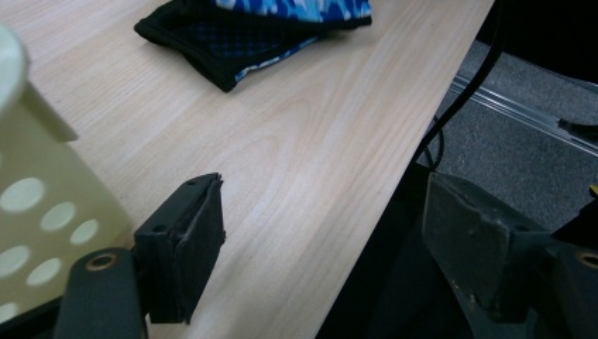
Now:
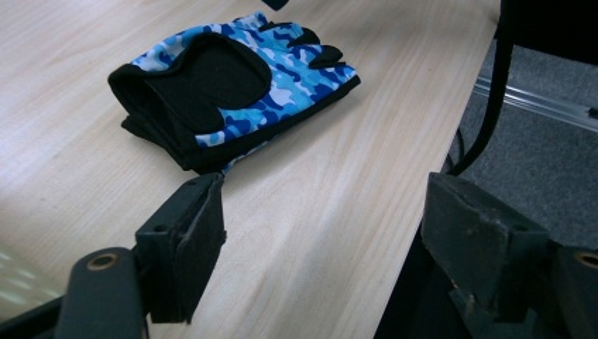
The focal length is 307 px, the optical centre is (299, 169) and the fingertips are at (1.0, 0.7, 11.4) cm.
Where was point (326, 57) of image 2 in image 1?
out of view
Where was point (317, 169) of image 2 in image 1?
[323, 95]
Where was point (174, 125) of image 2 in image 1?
[193, 32]
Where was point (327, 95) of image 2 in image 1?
[337, 20]
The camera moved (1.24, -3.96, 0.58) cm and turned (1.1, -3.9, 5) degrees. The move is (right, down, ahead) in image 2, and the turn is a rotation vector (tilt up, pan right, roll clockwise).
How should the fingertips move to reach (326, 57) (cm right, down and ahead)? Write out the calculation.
Same point in image 1: out of view, so can't triangulate
Depth ~ 17.5 cm
Right of the camera = (x - centre x) * depth / focal length = (326 - 299) * 17.5 / 307 = 1.5 cm
Down from the camera = (y - centre y) * depth / focal length = (57 - 169) * 17.5 / 307 = -6.4 cm
Offset = (right, down, depth) - fingertips = (1.5, -6.4, 17.5) - (1.0, 0.7, 11.4) = (0.5, -7.1, 6.1) cm
Between the fingers? no
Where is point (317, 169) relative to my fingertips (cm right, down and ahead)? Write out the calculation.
Same point in image 1: (323, 95)
Lens distortion: small
With the camera's turn undone = (323, 95) rotated by (-1.1, 3.9, -5) degrees = (338, 98)
Disparity in y = 98 - 169 = -71 px
Pixels from centre = 98 - 169 = -71 px
Depth = (focal length * move down - pixels from centre * move ahead) / disparity = (307 * (-3.96) - (-71) * 0.58) / (-71) = (-1215.72 - (-41.18)) / (-71) = -1174.54 / (-71) = 16.5 cm
Right of the camera = (x - centre x) * depth / focal length = (317 - 299) * 16.5 / 307 = 1.0 cm
Down from the camera = (y - centre y) * depth / focal length = (169 - 169) * 16.5 / 307 = 0.0 cm
Offset = (right, down, depth) - fingertips = (1.0, 0.0, 16.5) - (1.0, 0.7, 11.4) = (0.0, -0.7, 5.1) cm
Between the fingers? no
